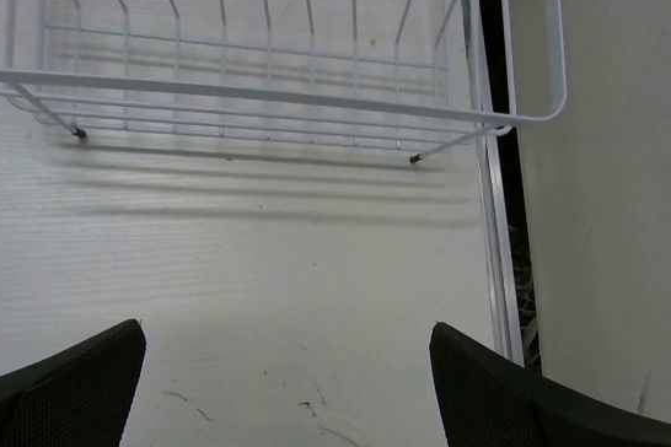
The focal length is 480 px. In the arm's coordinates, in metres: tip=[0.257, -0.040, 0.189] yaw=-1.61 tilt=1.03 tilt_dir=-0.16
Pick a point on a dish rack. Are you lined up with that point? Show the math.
Dish rack: pixel (329, 62)
Where the gripper would land if lowered straight down: (245, 337)
Offset right in the picture ≈ 0.056 m
Offset up in the picture ≈ 0.203 m
Picture right, in the arm's axes = (cos(yaw), sin(yaw)) = (cos(-1.61), sin(-1.61)) = (-0.039, -0.999)
Picture up, in the arm's axes = (-sin(yaw), cos(yaw)) = (0.999, -0.039)
Move = offset right × picture right + offset up × picture up = 0.056 × (-0.039, -0.999) + 0.203 × (0.999, -0.039) = (0.201, -0.064) m
Goal = tip + move = (0.257, -0.040) + (0.201, -0.064) = (0.458, -0.104) m
Distance to move = √(0.201² + (-0.064)²) = 0.211 m
Lined up (within 0.02 m)? 0.211 ≥ 0.02, so no
